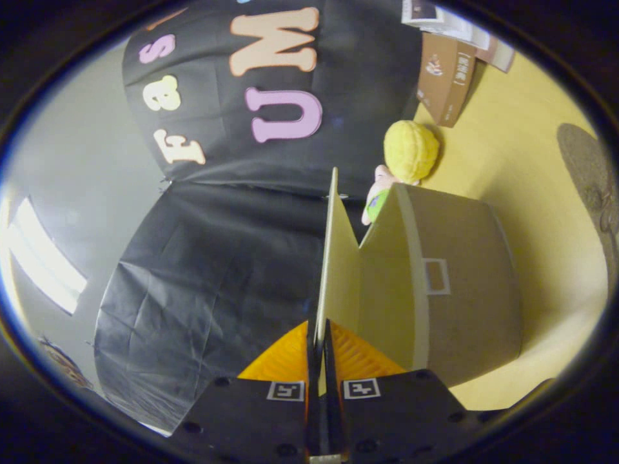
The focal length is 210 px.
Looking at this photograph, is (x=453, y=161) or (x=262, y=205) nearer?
(x=453, y=161)

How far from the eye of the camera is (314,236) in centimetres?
90.8

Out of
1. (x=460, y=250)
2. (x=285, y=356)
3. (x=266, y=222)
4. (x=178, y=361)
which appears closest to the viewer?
(x=285, y=356)

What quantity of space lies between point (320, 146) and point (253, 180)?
0.431 meters

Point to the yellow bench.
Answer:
(545,167)

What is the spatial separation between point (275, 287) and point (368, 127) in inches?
31.57

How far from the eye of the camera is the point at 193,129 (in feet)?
2.584

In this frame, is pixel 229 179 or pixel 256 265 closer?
pixel 256 265

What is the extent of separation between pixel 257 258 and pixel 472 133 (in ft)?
2.771

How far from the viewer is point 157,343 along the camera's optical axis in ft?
1.942

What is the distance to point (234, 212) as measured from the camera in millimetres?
993

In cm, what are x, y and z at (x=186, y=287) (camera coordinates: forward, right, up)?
(75.7, -52.1, -26.2)

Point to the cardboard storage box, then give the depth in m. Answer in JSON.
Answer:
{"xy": [467, 290], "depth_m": 0.141}

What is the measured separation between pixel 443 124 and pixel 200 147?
103.3cm

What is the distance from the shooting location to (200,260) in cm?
83.5

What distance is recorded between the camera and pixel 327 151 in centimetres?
86.5

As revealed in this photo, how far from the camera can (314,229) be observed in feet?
3.069

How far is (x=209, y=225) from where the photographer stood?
3.118 feet

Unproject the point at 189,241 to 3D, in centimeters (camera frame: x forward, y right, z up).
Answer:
(89.4, -56.9, -4.9)
